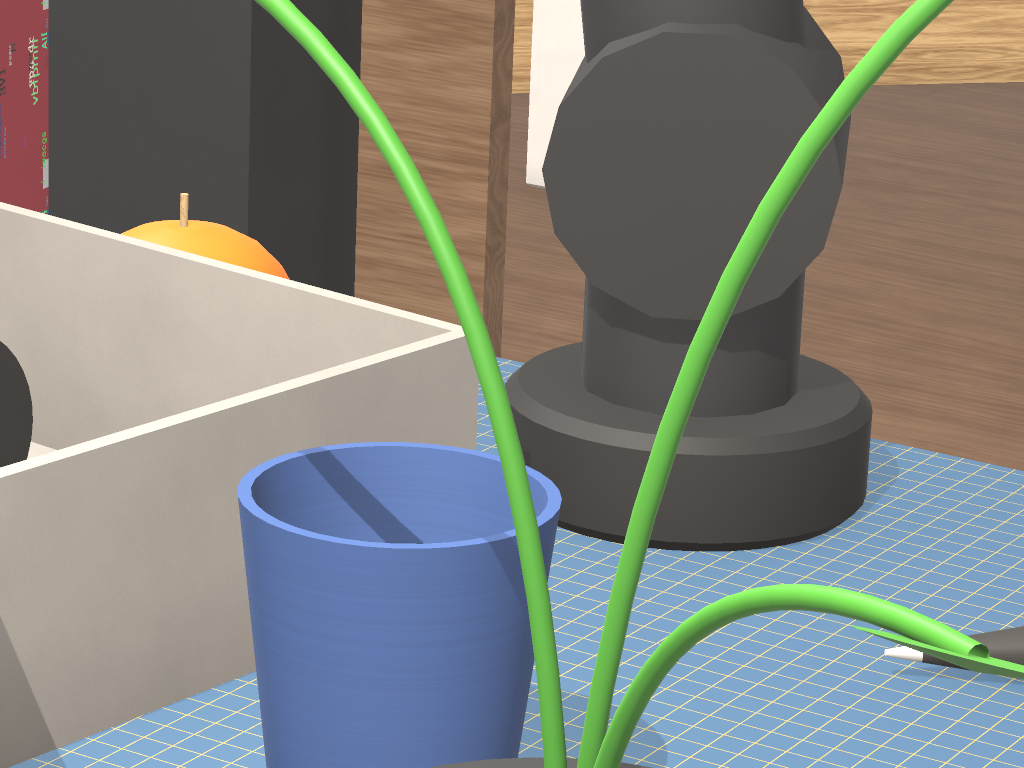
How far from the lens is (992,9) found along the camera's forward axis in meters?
4.73

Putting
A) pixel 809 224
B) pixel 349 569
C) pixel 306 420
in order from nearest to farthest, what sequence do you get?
pixel 349 569 < pixel 306 420 < pixel 809 224

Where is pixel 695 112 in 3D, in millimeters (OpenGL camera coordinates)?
(52, 77, -967)

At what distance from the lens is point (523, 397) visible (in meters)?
1.02

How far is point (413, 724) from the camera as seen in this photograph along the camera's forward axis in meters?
0.74

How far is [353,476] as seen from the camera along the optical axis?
30.94 inches

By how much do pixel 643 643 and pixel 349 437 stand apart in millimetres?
99

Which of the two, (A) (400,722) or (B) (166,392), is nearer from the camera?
(A) (400,722)

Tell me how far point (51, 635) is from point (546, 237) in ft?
9.96

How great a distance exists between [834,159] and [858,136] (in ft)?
11.38

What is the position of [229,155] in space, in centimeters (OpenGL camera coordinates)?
(-23.6, 19.1, -285.5)

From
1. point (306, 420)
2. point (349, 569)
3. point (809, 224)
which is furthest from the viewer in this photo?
point (809, 224)

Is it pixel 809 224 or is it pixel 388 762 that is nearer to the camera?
pixel 388 762

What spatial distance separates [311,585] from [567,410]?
0.943 ft

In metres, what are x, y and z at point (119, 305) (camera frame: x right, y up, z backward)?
(-0.117, 0.023, -1.023)

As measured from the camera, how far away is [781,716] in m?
0.88

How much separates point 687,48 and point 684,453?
4.61 inches

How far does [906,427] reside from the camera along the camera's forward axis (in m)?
3.24

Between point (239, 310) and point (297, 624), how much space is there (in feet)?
0.88

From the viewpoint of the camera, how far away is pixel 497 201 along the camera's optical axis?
2.88m

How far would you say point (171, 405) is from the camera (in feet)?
3.34

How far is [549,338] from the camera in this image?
347.4 centimetres
